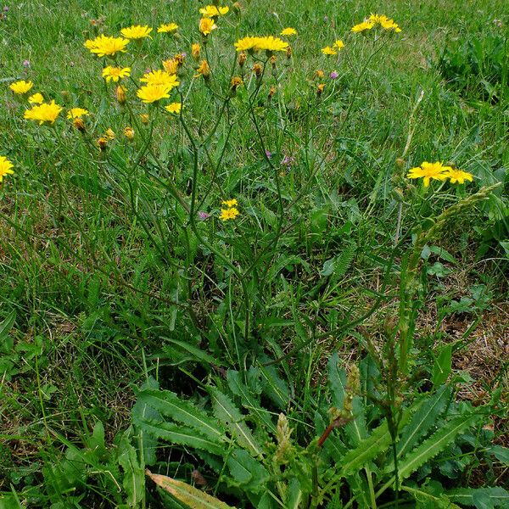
Q: Measured from the camera, is the narrow green leaf at pixel (181, 412) farther than the surface at (25, 321)? Return a boolean.
A: false
Q: How far is the flower cluster at pixel (439, 173) from where the picture was taken, in centimeters? Just the number.
A: 58.8
Q: If I'm looking through this camera, how far away is the surface at (55, 340), in centimeters? Just the number.
A: 66.2
Q: Distance of the surface at (48, 348) from the lens, in centimeters? Just the number.
A: 65.2
Q: What depth does the camera see the surface at (9, 316) at, in centimeters? Just the number.
A: 66.5
Q: Checking: how far is the surface at (9, 316) from the narrow green leaf at pixel (181, 412), in centimeters? Just the number.
A: 19.4
Q: Please give distance of the surface at (25, 321) from the flower cluster at pixel (439, 173). [centimeters] Just the number.
A: 38.2
Q: If you measured straight from the surface at (48, 348) to the surface at (55, 340) with a ruler, what would you get, in centimeters? Just the number.
A: 1.2
